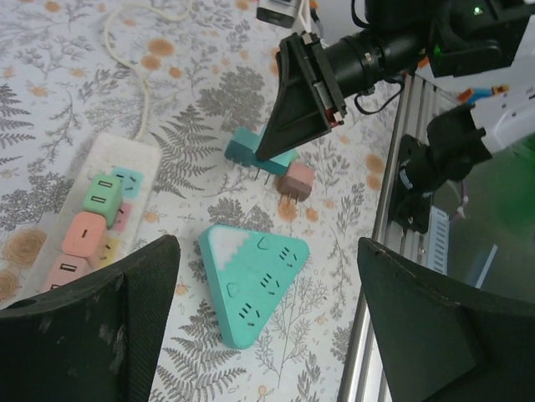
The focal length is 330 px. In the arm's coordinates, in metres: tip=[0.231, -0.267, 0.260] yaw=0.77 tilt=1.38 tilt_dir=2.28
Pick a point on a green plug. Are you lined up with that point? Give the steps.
Green plug: at (104, 194)
Where the gripper would land, going straight down: (200, 322)
Error right in the image: about -0.110 m
Error up in the image: about 0.100 m
Image right, in the arm's axes = (cos(yaw), sin(yaw)) = (cos(0.77), sin(0.77)) = (0.718, 0.696)
Image up, in the arm's axes = (-sin(yaw), cos(yaw)) = (-0.696, 0.718)
Move = error right * image right + error up * image up = -0.110 * (0.718, 0.696) + 0.100 * (-0.696, 0.718) = (-0.149, -0.005) m
Goal = tip + move = (0.231, -0.267) + (-0.149, -0.005) = (0.082, -0.272) m
Length of the move = sqrt((-0.149)^2 + (-0.005)^2) = 0.149 m
Lined up (within 0.02 m)? 0.149 >= 0.02, so no
